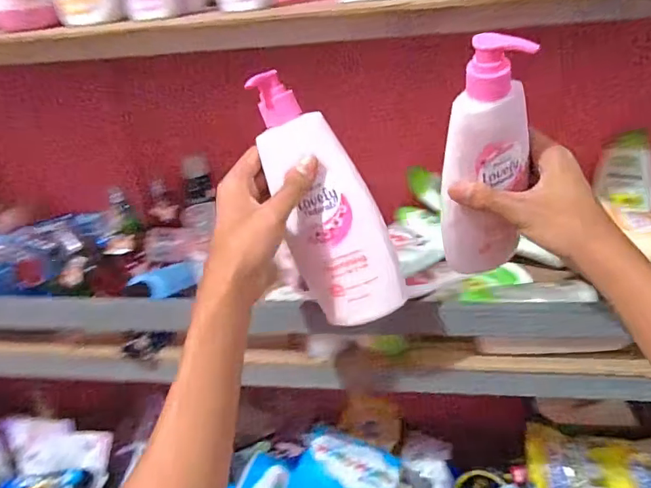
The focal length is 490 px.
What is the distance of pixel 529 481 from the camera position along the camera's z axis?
0.78 metres

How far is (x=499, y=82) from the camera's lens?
1.109 feet

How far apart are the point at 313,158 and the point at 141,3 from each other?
0.29m

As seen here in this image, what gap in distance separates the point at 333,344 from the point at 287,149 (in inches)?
9.67

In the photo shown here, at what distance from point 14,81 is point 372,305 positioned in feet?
2.67

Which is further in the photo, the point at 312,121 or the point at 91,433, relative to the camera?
the point at 91,433

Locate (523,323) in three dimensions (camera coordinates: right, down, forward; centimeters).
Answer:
(19.6, 7.6, 49.6)

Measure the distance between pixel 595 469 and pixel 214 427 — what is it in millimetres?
670

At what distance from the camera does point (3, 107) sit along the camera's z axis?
0.87 meters

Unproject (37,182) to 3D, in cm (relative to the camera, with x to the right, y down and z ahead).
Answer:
(-54.7, -11.9, 92.3)

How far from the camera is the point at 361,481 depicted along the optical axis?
2.245 ft

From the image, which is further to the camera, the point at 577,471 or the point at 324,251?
the point at 577,471

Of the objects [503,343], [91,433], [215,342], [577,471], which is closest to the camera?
[215,342]

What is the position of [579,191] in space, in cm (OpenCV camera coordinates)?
(19.8, -4.2, 38.1)

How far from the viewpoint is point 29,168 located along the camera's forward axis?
91.2 cm

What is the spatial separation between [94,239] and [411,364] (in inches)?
20.16

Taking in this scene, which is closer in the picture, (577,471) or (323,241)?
(323,241)

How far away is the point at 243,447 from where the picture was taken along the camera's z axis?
2.592 feet

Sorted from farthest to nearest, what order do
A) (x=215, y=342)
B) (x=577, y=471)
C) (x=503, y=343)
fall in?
(x=577, y=471) > (x=503, y=343) > (x=215, y=342)

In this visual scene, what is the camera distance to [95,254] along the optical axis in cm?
71.6

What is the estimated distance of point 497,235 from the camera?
17.29 inches

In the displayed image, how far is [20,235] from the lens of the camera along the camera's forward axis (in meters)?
0.67
